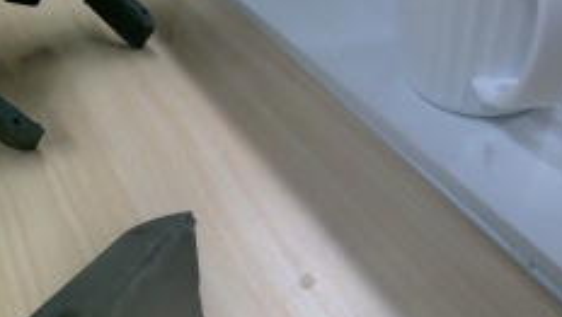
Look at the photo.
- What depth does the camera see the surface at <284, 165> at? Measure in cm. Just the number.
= 24.8
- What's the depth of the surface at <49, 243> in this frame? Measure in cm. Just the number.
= 23.4
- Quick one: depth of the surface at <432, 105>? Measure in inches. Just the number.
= 9.5
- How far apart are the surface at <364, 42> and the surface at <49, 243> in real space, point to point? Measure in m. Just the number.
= 0.181
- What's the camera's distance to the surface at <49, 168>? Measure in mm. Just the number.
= 269
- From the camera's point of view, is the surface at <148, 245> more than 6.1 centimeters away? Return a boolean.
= True
